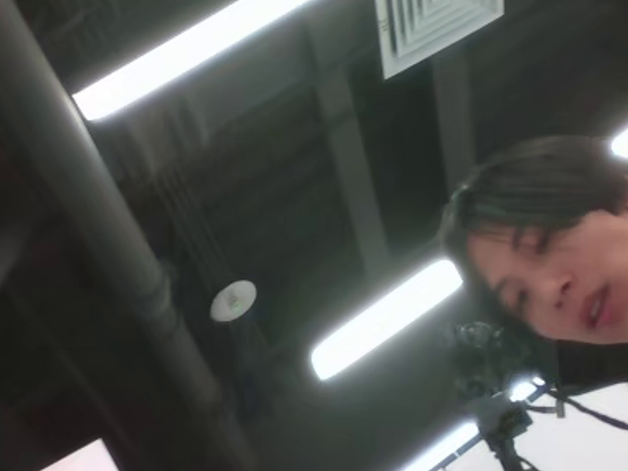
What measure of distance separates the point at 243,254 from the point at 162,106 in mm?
1208

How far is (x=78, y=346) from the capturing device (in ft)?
13.273

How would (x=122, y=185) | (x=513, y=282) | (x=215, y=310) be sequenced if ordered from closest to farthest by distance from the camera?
(x=513, y=282), (x=122, y=185), (x=215, y=310)

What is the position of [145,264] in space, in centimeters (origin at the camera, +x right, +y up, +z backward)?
(-57.6, -9.8, -346.6)

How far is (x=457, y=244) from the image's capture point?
93.2 centimetres

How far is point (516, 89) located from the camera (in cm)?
463.5

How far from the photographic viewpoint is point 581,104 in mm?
4998

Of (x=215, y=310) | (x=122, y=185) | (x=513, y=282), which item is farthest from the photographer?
(x=215, y=310)

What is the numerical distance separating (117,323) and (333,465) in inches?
63.02

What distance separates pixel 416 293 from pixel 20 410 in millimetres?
1913

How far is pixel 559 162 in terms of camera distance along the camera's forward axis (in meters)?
0.896

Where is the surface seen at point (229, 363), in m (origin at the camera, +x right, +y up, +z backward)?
(-0.422, -0.642, -5.089)

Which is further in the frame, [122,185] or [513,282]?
[122,185]

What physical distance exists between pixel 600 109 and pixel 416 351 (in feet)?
5.303

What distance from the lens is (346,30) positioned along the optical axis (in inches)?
148.74

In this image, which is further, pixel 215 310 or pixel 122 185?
pixel 215 310

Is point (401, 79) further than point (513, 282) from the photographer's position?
Yes

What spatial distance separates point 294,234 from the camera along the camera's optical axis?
4.649 metres

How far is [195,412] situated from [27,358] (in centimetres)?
84.1

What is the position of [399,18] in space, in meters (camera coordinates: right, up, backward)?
(0.308, 0.780, -3.573)

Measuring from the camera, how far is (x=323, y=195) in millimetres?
4554

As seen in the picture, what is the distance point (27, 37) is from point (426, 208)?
112.79 inches

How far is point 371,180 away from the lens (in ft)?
15.256
